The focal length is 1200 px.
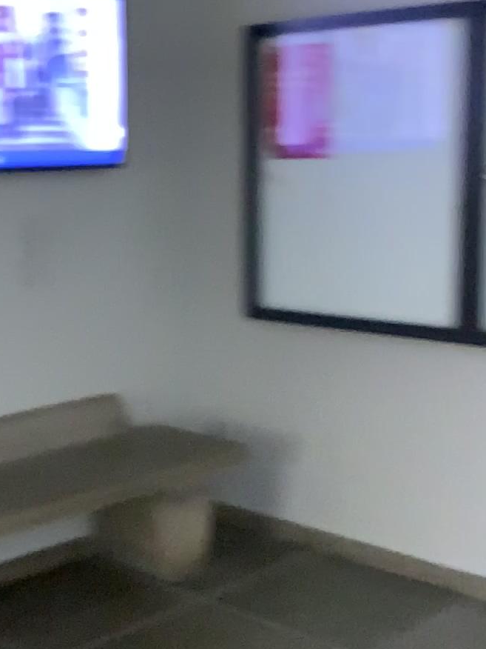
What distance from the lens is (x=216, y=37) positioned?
4782mm

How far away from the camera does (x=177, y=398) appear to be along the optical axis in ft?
16.1

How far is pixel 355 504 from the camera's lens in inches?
180

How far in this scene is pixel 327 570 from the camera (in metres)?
4.40

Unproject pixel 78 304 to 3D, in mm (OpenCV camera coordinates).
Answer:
(-613, -77, 4418)

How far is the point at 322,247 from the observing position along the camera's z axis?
4.54m

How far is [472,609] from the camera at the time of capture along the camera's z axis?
160 inches

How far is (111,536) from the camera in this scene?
4370mm

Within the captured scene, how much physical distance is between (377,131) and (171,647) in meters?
1.92

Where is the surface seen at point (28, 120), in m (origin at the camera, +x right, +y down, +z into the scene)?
(-0.74, -0.70, 4.05)

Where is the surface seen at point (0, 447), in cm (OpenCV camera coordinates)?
(-84, 43, 408)

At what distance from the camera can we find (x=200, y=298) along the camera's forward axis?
4.89m

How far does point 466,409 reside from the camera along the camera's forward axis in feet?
13.8
